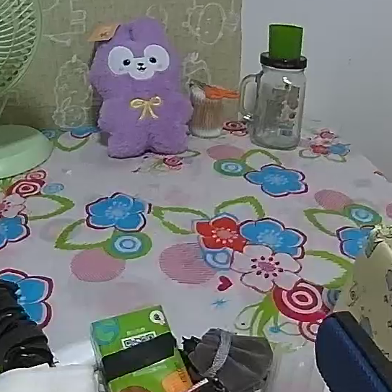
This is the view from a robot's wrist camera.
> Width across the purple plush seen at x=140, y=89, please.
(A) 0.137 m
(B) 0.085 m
A
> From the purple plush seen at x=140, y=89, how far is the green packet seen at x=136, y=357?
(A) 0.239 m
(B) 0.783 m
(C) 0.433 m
C
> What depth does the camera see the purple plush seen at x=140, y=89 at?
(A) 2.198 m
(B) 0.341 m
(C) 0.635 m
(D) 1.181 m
C
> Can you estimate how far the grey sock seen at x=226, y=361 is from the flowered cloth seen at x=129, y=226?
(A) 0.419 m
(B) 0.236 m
B
